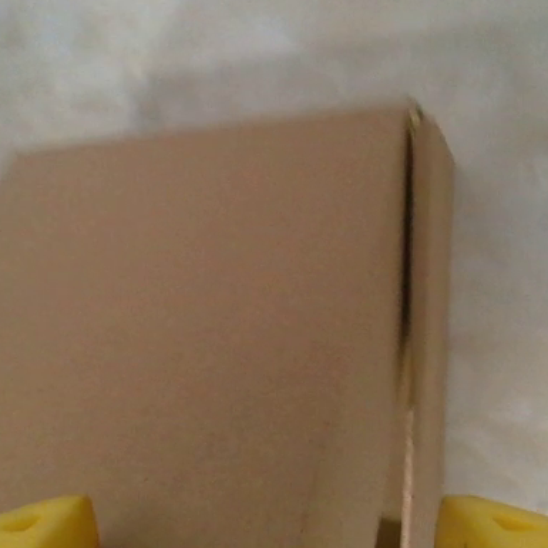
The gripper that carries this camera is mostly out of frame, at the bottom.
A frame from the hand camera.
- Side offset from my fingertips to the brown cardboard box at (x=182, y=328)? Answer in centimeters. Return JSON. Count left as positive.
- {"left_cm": 1.8}
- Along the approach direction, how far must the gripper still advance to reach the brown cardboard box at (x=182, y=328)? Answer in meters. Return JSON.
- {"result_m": 0.040}
